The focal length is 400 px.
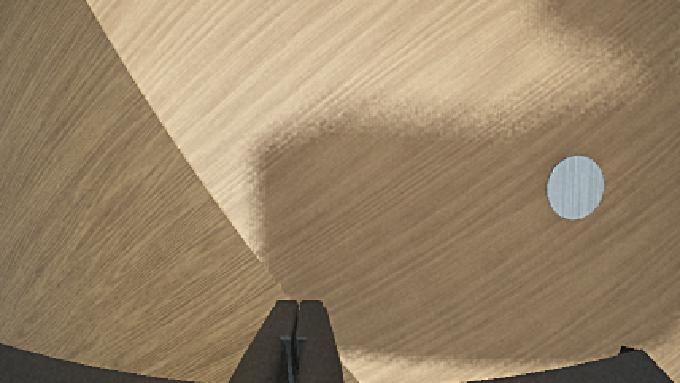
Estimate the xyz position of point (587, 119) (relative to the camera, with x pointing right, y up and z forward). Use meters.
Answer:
(0.069, 0.020, 0.096)

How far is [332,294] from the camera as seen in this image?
0.402ft

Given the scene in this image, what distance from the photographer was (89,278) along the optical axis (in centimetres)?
93.0

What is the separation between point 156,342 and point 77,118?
0.611 metres

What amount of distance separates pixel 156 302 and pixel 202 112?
0.931 meters

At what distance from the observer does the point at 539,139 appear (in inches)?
3.96

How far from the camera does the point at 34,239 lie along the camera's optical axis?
0.951 m

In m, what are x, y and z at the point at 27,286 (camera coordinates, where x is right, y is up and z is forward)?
(-1.028, -0.319, 1.013)

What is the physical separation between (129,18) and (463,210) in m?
0.124

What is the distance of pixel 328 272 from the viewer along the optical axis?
121mm

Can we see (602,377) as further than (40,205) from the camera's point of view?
No

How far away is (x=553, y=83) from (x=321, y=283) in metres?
0.090

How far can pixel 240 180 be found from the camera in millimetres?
119

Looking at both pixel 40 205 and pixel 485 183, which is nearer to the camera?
pixel 485 183

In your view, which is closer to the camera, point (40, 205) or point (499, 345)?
point (499, 345)

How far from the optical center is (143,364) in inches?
37.99

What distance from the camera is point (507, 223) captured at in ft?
0.353

